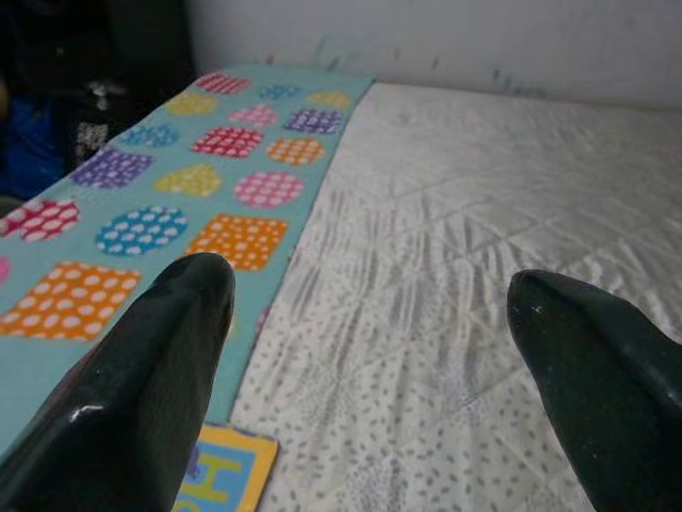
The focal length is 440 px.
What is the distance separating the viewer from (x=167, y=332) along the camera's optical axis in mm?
67

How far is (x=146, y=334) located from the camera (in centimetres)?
6.6

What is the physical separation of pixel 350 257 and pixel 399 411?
263 mm

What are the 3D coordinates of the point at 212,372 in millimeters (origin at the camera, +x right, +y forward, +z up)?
(-28, 91, -24)

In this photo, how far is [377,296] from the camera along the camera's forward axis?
0.589 meters

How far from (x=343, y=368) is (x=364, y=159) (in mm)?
547

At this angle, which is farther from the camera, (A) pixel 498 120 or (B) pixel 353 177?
(A) pixel 498 120

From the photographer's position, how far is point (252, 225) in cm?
71.6

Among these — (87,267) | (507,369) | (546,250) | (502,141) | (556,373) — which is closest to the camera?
(556,373)

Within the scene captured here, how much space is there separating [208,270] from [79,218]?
753 mm

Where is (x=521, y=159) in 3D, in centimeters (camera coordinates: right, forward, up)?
(39.2, 95.0, 21.6)

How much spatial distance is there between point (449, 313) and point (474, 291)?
2.41 inches

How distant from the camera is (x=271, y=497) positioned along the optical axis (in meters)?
0.382

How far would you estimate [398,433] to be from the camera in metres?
0.432

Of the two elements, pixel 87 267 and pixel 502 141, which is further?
pixel 502 141

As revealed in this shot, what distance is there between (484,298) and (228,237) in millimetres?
400

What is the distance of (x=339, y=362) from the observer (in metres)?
0.500

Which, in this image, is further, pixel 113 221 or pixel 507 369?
pixel 113 221

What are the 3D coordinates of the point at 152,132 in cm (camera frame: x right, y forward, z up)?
(-43.7, 97.5, 28.3)

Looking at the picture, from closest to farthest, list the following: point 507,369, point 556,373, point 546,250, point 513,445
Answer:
1. point 556,373
2. point 513,445
3. point 507,369
4. point 546,250

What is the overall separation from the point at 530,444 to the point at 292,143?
760 mm

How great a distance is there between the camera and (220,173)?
85.3 cm

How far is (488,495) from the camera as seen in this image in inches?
15.24
